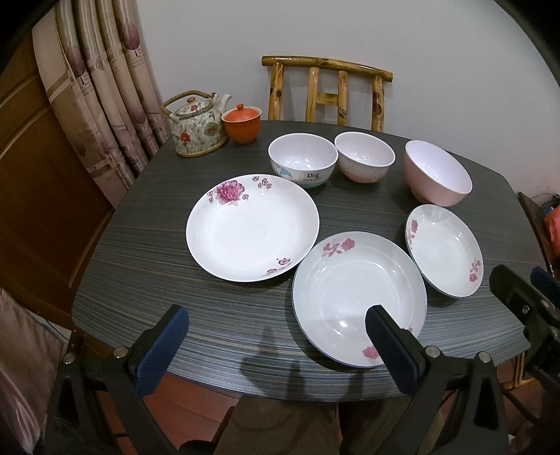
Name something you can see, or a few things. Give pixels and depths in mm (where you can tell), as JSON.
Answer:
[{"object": "peony plate", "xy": [252, 227], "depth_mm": 308}, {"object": "worktop", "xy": [140, 251], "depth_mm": 295}, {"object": "dog bowl", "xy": [302, 165]}, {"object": "teapot", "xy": [197, 128], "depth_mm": 378}, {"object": "small pink-based bowl", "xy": [363, 161]}]

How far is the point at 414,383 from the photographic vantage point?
0.175 ft

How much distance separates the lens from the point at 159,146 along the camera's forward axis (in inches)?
31.39

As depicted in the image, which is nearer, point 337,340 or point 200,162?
point 337,340

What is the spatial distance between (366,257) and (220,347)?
0.213 meters

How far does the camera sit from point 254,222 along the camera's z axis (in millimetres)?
314

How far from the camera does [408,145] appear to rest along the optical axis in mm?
308

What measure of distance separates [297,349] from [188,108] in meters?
0.475

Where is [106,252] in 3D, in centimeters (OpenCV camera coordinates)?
(-30.5, 1.9, 29.5)

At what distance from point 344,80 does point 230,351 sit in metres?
0.703

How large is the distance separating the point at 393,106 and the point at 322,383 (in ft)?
2.519

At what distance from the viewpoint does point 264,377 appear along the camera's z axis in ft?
0.658

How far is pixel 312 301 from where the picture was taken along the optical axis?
23.6 centimetres

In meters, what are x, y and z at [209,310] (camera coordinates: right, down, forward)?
(-0.082, 0.084, 0.245)

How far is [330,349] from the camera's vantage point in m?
0.196

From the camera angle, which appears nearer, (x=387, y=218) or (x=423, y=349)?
(x=423, y=349)

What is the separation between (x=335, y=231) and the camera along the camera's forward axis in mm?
304

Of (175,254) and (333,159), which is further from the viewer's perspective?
(333,159)
